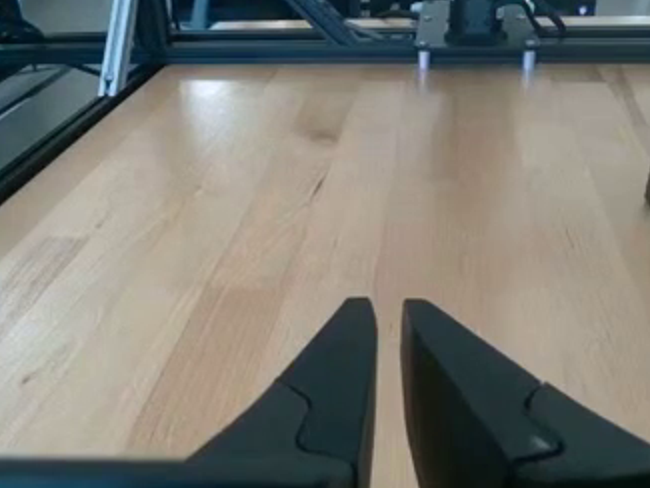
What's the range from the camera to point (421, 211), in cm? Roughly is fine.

Relative to the camera, point (421, 211) sits at a depth of 44 cm.

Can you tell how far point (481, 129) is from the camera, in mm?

The distance from the camera to point (481, 129) is 557 mm.

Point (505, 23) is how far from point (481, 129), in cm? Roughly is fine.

The Euclidean distance from point (481, 129) to point (505, 23) measures 26 cm.

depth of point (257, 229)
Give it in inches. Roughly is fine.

The depth of point (257, 229) is 17 in.

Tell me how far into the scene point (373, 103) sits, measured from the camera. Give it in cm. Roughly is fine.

The range from the camera to point (373, 103) is 63 cm.

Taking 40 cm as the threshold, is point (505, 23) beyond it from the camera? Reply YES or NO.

YES

